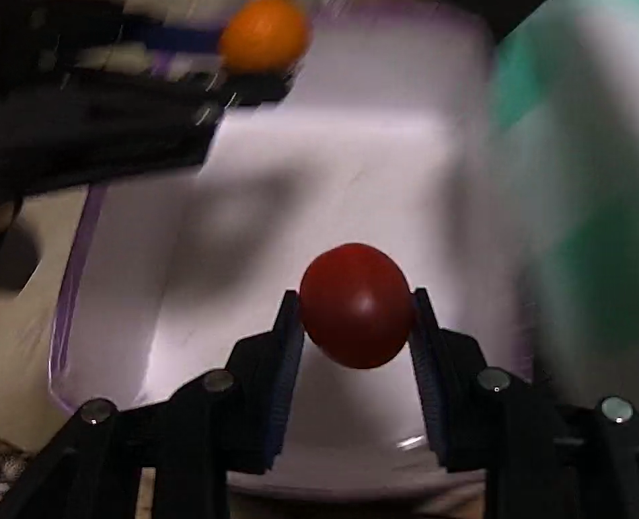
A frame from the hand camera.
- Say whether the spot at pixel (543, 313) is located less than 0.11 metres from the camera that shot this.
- no
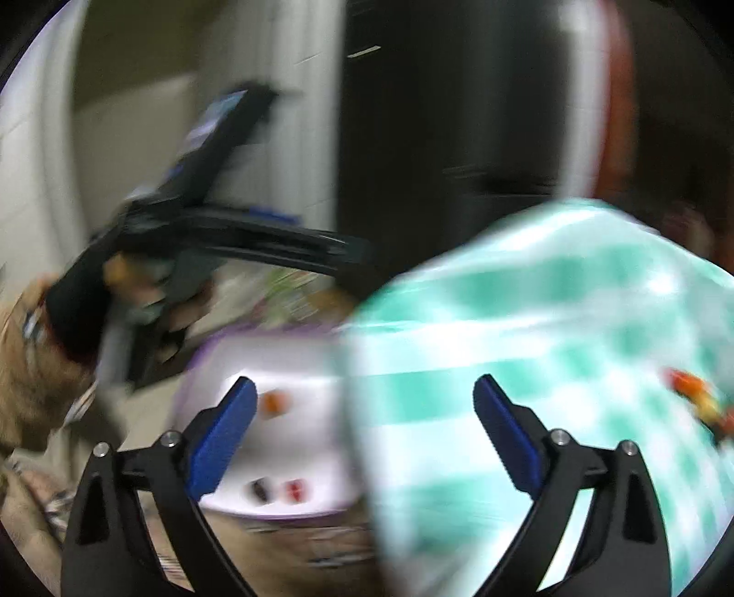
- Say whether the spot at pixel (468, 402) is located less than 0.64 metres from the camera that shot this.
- yes
